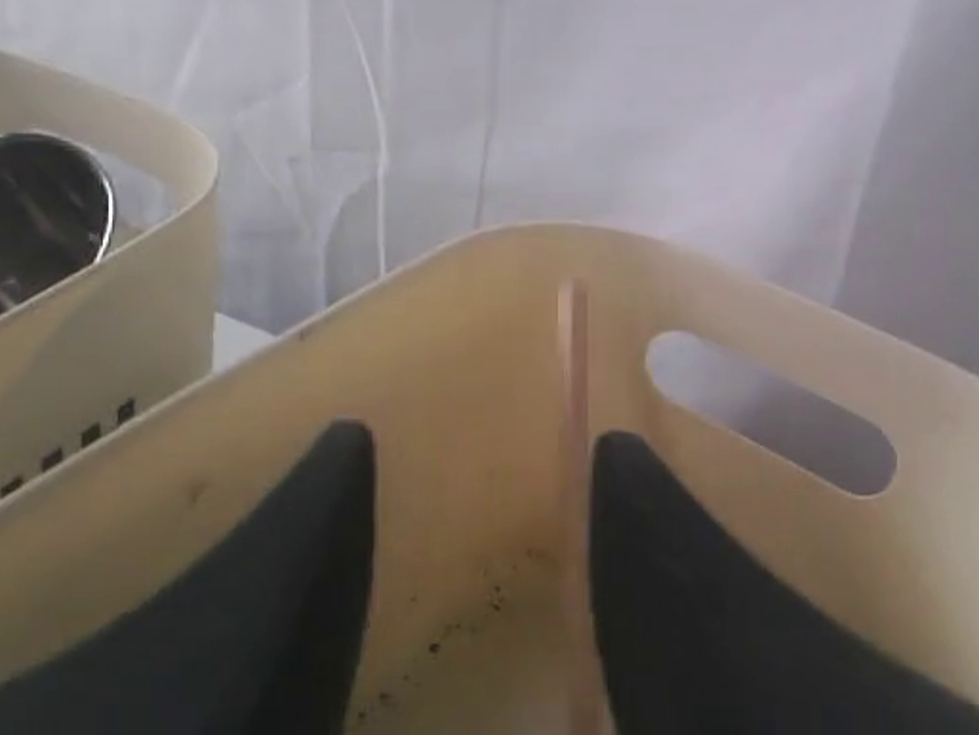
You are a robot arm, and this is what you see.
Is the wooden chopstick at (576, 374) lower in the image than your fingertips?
nope
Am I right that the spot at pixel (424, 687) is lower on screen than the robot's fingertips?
yep
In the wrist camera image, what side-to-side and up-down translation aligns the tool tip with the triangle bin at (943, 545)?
right 12.3 centimetres and down 9.0 centimetres
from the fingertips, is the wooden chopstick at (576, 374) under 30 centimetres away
yep
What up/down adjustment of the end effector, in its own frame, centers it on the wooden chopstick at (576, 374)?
down 7.6 centimetres
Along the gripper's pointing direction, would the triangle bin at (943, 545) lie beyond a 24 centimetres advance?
nope
